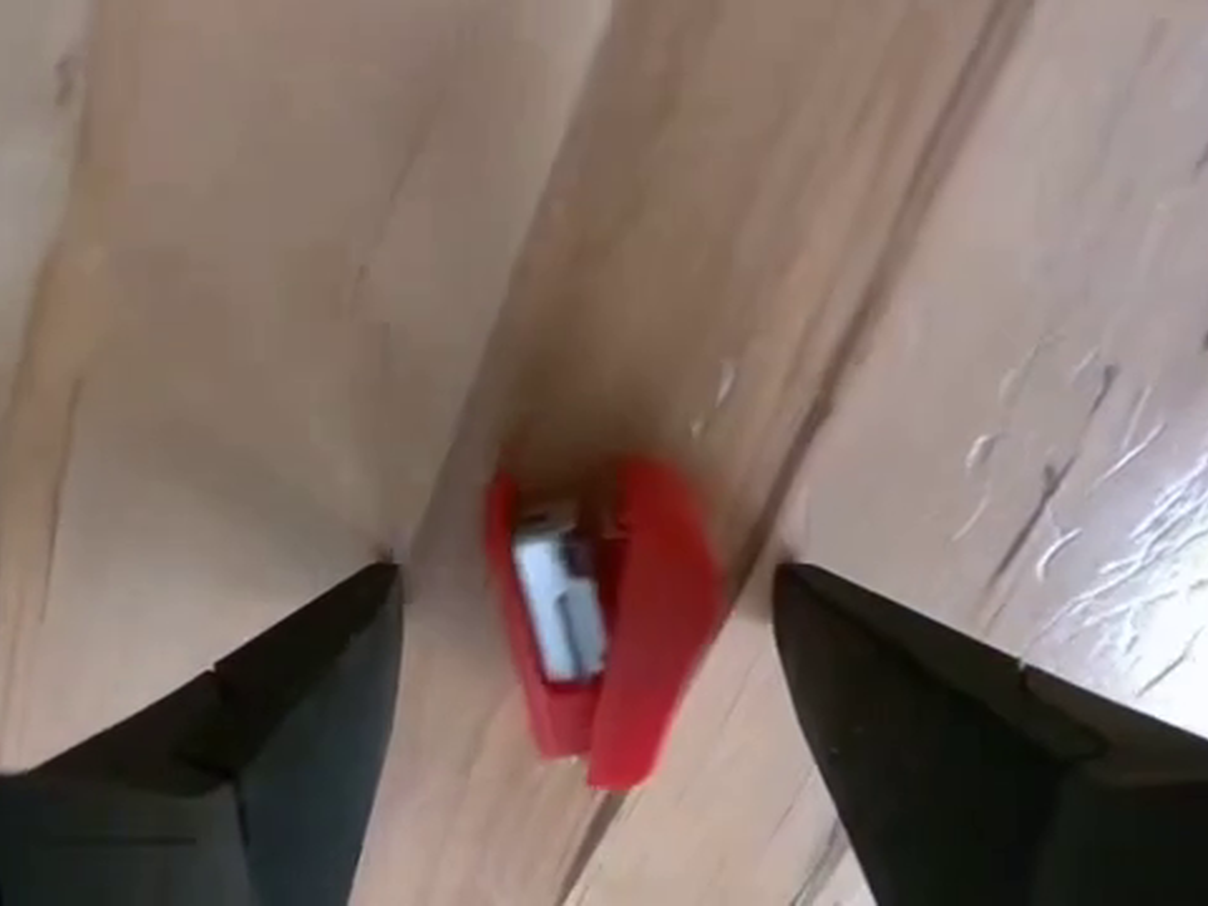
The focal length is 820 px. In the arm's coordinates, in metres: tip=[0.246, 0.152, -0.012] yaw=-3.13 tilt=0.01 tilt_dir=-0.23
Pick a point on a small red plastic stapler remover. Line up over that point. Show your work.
Small red plastic stapler remover: pixel (607, 577)
Spot straight below the gripper: (602, 593)
Error right in the picture ≈ 0.000 m
Error up in the picture ≈ 0.006 m
Picture right, in the arm's axes = (cos(yaw), sin(yaw)) = (cos(-3.13), sin(-3.13)) = (-1.000, -0.012)
Picture up, in the arm's axes = (-sin(yaw), cos(yaw)) = (0.012, -1.000)
Move = error right × picture right + error up × picture up = 0.000 × (-1.000, -0.012) + 0.006 × (0.012, -1.000) = (0.000, -0.006) m
New position = tip + move = (0.246, 0.152) + (0.000, -0.006) = (0.246, 0.146) m
Length of the move = √(0.000² + (-0.006)²) = 0.006 m
Lined up before moving (within 0.02 m)? 0.006 < 0.02, so yes
